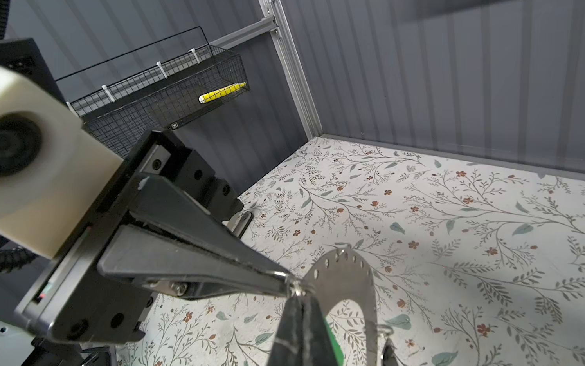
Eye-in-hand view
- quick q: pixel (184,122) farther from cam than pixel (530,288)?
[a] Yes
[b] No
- [a]
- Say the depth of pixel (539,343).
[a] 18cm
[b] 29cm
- [b]
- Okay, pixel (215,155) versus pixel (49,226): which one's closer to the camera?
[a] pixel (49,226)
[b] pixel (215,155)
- [a]
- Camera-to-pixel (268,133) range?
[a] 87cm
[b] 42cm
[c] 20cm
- [a]
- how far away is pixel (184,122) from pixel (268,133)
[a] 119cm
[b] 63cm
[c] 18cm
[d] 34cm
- [d]
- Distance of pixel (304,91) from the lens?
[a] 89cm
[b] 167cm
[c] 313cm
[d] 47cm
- [a]
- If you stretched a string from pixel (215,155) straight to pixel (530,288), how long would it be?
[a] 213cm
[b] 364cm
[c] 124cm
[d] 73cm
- [d]
